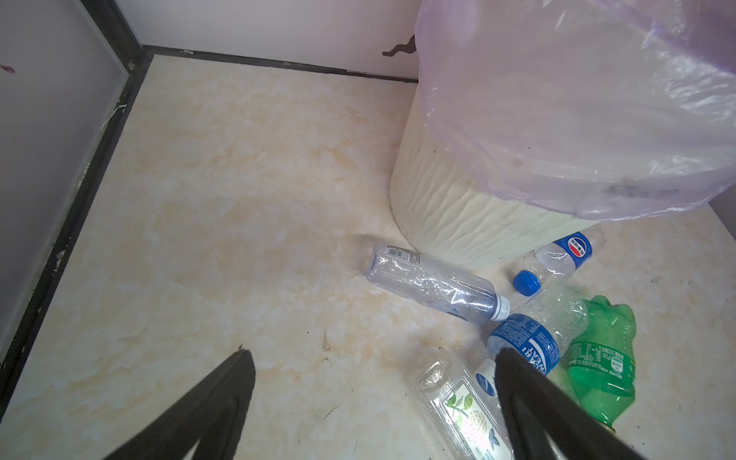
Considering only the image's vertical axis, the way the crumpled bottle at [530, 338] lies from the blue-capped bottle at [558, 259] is down.
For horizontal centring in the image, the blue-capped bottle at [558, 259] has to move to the left.
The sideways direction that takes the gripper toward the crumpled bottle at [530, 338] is right.
